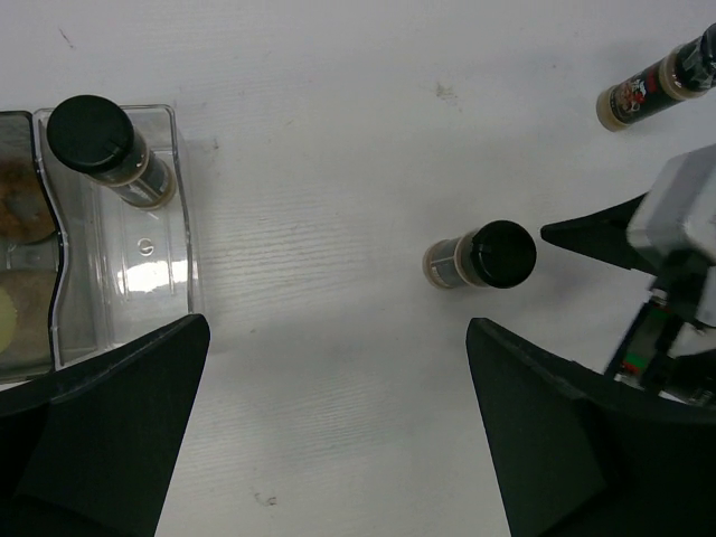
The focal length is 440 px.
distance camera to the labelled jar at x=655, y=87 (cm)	32.8
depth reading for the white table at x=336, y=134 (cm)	35.0
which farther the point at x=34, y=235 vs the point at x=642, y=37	point at x=642, y=37
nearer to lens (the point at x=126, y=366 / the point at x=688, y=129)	point at x=126, y=366
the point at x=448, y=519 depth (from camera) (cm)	34.9
